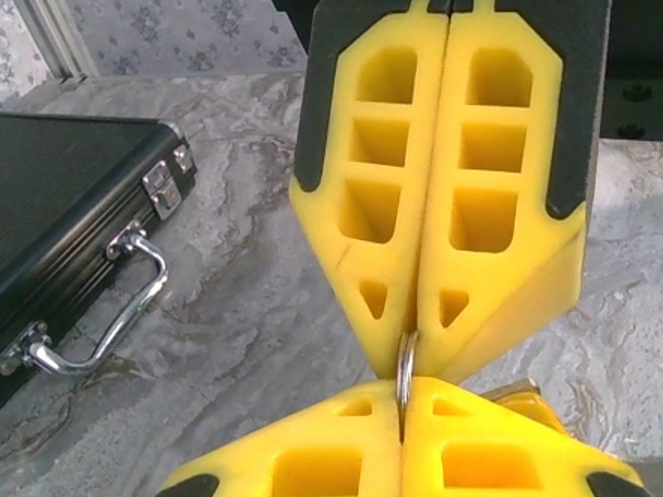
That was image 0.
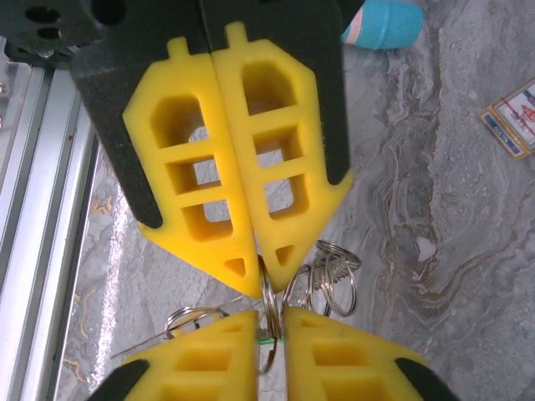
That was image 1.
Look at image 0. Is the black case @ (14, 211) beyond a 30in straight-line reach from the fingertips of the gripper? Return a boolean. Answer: False
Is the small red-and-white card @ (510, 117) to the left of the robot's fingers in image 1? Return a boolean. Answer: False
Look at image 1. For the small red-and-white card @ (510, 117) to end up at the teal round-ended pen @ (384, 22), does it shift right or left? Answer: Left.
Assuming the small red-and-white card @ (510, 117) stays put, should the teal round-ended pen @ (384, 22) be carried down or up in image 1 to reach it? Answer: Down.
